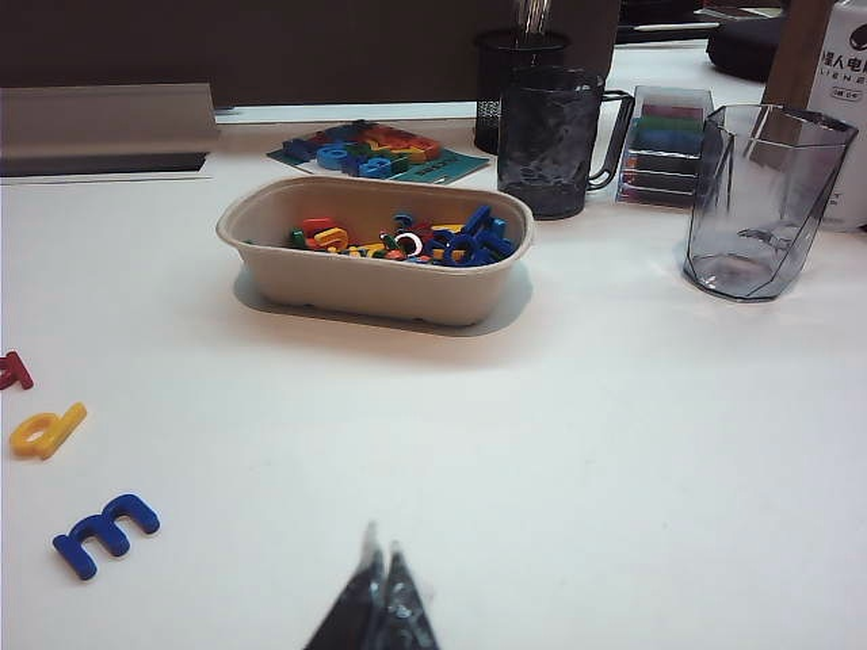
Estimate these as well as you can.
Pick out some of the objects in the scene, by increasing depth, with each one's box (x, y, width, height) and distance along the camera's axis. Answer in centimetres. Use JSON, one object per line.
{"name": "blue letter m", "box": [53, 494, 107, 86], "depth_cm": 24.3}
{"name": "yellow plastic letter", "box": [9, 402, 78, 57], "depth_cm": 29.1}
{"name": "red plastic letter", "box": [0, 351, 34, 39], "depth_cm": 32.4}
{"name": "clear glass cup", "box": [684, 104, 174, 197], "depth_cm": 34.1}
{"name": "beige plastic bowl", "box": [217, 176, 317, 150], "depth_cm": 40.4}
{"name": "dark glass mug", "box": [497, 65, 137, 154], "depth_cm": 43.8}
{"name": "black mesh pen holder", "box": [474, 28, 96, 126], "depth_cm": 55.9}

